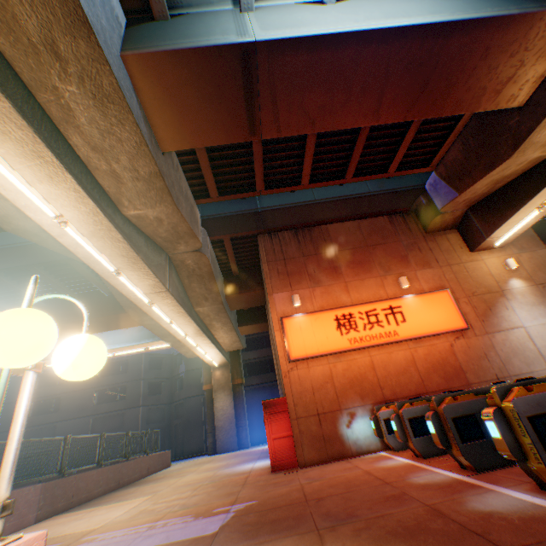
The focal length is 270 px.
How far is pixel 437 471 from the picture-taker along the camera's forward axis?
202 inches

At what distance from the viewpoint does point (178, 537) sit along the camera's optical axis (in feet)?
14.3

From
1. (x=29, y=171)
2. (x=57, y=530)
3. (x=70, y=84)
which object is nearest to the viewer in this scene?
(x=70, y=84)

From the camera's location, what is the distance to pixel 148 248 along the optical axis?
8.75 metres

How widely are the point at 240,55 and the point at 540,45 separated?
22.3 feet

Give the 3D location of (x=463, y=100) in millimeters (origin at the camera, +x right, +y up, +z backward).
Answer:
(4908, 4447, -7027)

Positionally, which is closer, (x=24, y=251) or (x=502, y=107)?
(x=502, y=107)

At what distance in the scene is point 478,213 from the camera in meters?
11.1

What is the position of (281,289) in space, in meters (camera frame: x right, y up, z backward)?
(0.33, -0.68, -11.12)

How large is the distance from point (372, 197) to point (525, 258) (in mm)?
6886

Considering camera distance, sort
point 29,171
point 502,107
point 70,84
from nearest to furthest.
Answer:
1. point 70,84
2. point 29,171
3. point 502,107

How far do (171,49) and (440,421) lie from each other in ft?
28.4

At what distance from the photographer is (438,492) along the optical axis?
4.06 meters

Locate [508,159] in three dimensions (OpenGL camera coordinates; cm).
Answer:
(691, 332, -802)

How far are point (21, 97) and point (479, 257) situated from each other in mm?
14928

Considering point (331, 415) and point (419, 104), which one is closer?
point (419, 104)

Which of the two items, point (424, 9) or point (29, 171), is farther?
point (424, 9)

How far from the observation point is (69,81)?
455 cm

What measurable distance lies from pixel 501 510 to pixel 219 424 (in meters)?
20.6

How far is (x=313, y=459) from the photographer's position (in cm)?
838

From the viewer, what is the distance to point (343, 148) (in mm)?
9883

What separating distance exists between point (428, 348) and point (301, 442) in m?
5.57

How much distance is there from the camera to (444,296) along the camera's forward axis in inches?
419
